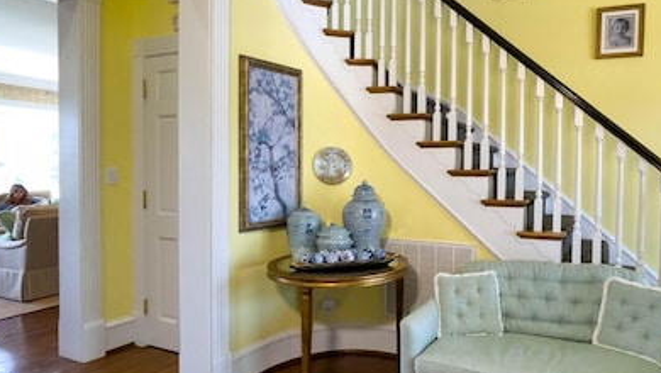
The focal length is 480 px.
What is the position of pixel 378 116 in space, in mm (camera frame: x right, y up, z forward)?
(336, 465, 3173)

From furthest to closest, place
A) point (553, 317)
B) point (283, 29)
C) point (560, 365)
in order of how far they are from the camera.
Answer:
1. point (283, 29)
2. point (553, 317)
3. point (560, 365)

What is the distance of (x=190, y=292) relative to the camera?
9.06 ft

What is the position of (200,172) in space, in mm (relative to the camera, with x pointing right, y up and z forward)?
(-660, 77, 2712)

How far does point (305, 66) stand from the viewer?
3.18 meters

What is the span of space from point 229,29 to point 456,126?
1.52 metres

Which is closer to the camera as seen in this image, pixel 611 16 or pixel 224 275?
pixel 224 275

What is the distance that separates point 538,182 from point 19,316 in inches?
172

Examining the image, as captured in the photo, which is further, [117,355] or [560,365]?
[117,355]

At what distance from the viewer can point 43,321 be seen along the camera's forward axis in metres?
4.38

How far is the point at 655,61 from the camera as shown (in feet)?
10.3

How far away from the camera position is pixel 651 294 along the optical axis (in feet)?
6.80

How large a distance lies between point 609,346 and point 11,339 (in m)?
4.04

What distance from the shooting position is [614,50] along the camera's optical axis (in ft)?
10.7

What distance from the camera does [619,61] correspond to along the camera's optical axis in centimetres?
326

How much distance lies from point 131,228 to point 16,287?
6.86ft

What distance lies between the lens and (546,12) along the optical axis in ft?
11.5

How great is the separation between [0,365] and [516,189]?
3.40m

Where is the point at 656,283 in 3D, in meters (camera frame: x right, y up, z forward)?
(2.04, -0.61, 2.71)

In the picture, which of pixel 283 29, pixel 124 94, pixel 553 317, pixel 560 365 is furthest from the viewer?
pixel 124 94

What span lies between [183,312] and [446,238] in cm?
157

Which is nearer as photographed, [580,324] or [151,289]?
[580,324]

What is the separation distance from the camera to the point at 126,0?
11.9 feet
